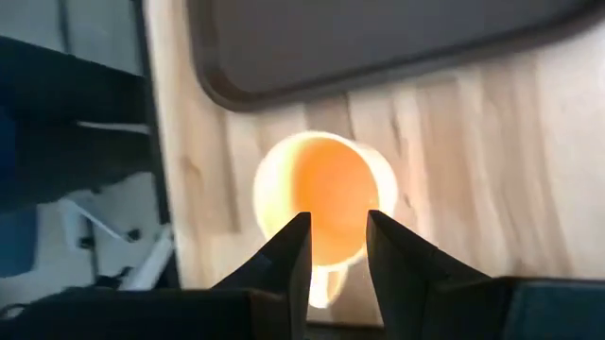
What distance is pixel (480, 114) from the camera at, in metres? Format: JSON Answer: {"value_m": 0.230}
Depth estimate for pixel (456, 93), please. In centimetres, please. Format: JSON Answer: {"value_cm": 23.6}
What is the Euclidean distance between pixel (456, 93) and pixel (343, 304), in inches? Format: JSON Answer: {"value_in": 8.0}
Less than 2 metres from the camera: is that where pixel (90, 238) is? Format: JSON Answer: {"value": true}
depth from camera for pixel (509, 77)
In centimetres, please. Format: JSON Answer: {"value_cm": 22.2}
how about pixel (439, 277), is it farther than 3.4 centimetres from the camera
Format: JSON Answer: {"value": true}
